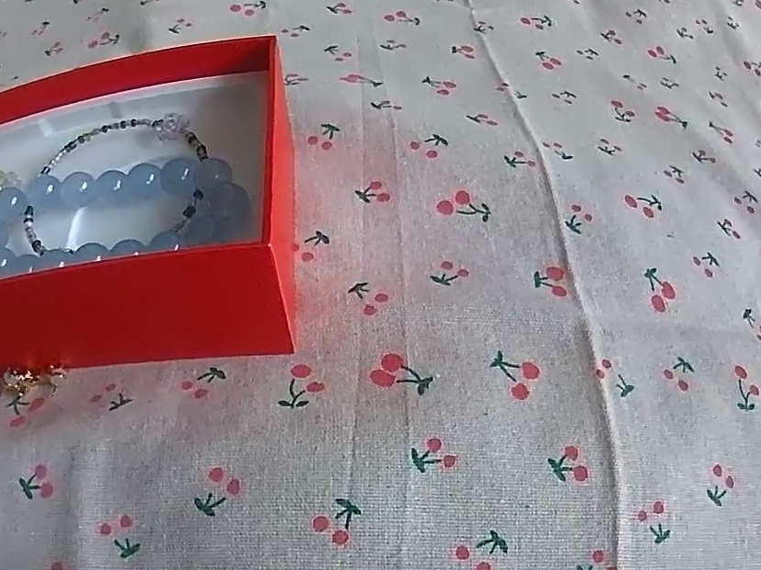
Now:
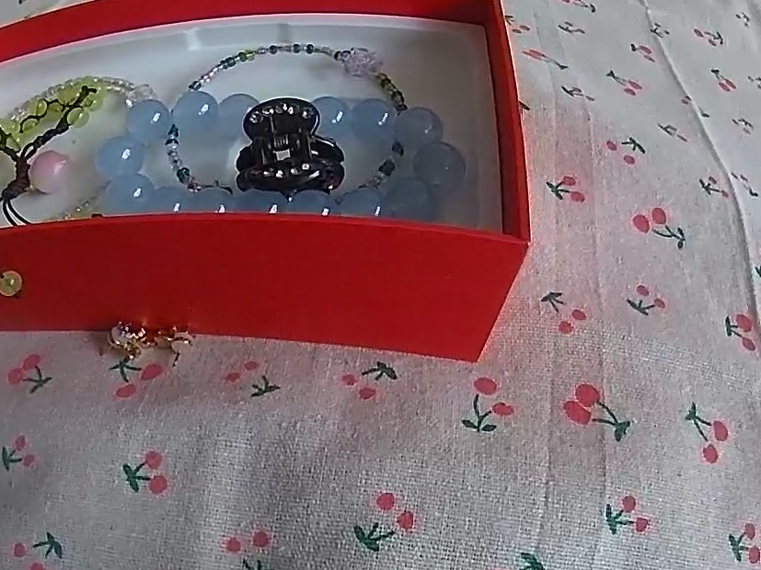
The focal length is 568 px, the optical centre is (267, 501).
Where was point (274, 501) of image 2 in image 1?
[132, 489]
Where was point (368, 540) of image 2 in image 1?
[205, 507]
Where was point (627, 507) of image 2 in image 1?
[432, 448]
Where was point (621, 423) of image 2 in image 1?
[424, 379]
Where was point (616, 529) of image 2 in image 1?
[424, 468]
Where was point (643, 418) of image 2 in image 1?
[446, 372]
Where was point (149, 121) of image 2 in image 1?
[9, 205]
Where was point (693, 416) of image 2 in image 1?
[499, 363]
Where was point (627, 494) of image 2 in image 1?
[431, 437]
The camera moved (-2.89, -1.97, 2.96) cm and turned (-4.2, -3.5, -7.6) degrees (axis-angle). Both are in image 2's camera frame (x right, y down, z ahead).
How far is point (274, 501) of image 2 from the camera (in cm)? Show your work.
Match in image 1: (132, 489)
Lens distortion: small
Corrected for the turn = (132, 489) rotated by (4.2, 3.5, 7.6) degrees = (173, 432)
Parallax in x = 173 - 274 = -101 px
Pixels from centre = 173 - 267 = -94 px
Depth = (focal length * move right - pixels from centre * move ahead) / parallax = (568 * (-2.89) - (-94) * 2.96) / (-101) = (-1641.52 - (-278.24)) / (-101) = -1363.28 / (-101) = 13.5 cm
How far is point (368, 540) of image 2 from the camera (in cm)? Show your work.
Match in image 1: (205, 507)
Lens distortion: small
Corrected for the turn = (205, 507) rotated by (4.2, 3.5, 7.6) degrees = (242, 460)
Parallax in x = 242 - 368 = -126 px
Pixels from centre = 242 - 267 = -25 px
Depth = (focal length * move right - pixels from centre * move ahead) / parallax = (568 * (-2.89) - (-25) * 2.96) / (-126) = (-1641.52 - (-74)) / (-126) = -1567.52 / (-126) = 12.4 cm
